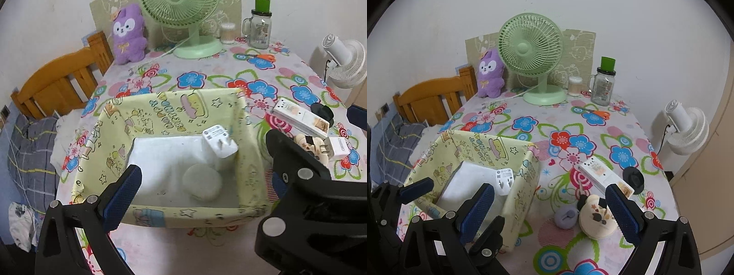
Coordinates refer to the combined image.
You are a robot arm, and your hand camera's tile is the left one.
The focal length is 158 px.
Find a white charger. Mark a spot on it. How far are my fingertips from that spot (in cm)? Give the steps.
Where the fingertips would meet: at (205, 162), depth ≈ 13.1 cm
White charger: at (220, 141), depth ≈ 19.3 cm
Forward = object depth - fingertip depth = 19.3 - 13.1 = 6.2 cm
Right of the fingertips ≈ 1.8 cm
Down from the fingertips ≈ -1.0 cm
Total distance = √(forward² + right² + down²) = √(6.2² + 1.8² + (-1.0)²) = 6.5 cm
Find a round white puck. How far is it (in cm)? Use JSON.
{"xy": [202, 184], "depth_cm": 19.2}
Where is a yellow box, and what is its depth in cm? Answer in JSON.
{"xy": [179, 106], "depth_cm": 21.6}
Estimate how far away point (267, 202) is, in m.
0.109
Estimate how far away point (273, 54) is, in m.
0.475
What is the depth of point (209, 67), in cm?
42.9
